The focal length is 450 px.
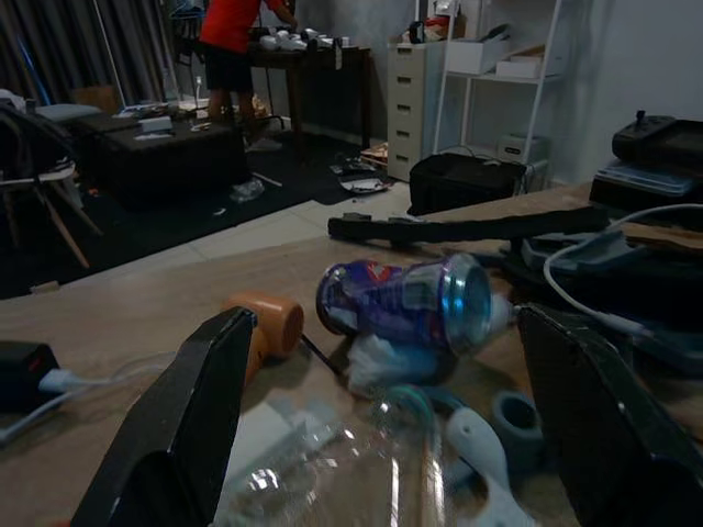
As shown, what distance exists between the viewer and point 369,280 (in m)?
0.296

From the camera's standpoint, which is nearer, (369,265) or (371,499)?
(371,499)

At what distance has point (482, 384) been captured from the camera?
274 millimetres

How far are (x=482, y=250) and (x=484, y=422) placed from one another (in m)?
0.216

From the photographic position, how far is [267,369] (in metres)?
0.294

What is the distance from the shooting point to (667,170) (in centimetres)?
50.0

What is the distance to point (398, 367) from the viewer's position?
0.266m

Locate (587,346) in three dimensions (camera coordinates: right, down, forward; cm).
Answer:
(4.2, 1.5, 8.1)

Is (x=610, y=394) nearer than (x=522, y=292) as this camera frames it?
Yes

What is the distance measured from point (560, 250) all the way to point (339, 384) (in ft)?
0.686

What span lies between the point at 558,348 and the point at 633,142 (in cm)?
54.9

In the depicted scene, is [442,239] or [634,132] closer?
[442,239]

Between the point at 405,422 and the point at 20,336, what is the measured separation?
0.922 ft

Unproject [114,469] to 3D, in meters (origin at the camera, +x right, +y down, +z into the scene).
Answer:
(-0.034, 0.029, 0.062)

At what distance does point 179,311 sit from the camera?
34.4cm

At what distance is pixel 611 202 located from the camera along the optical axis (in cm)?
51.5

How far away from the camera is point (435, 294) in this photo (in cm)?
25.8
